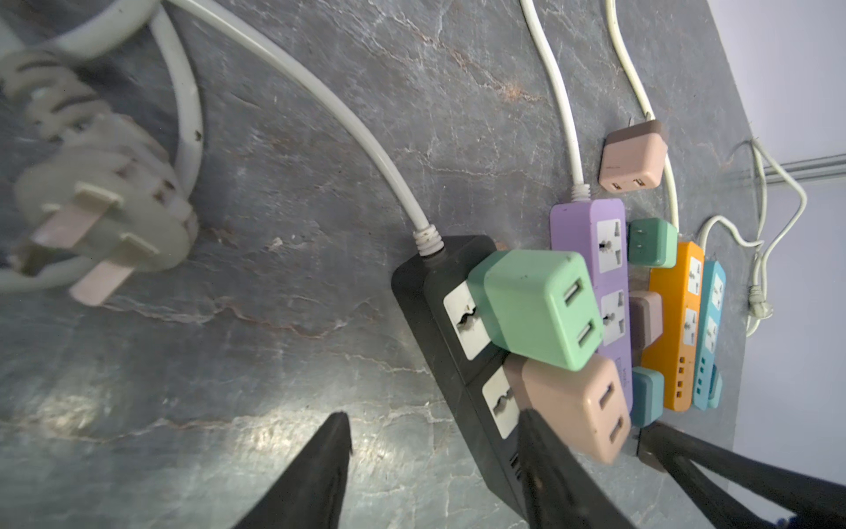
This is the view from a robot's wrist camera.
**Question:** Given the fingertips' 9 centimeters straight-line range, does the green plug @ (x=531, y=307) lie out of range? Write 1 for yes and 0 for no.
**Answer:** 0

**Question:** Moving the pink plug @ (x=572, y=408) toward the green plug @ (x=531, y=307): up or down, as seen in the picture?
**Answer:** up

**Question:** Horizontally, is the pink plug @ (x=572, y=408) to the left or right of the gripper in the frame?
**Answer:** right

